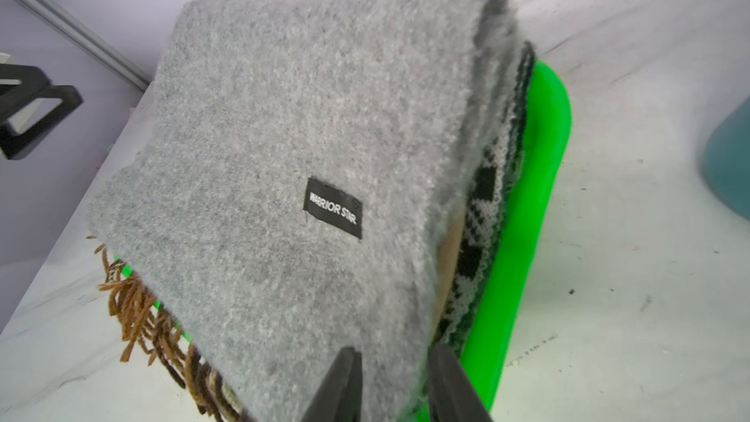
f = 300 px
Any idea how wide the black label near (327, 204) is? approx. 1.7 cm
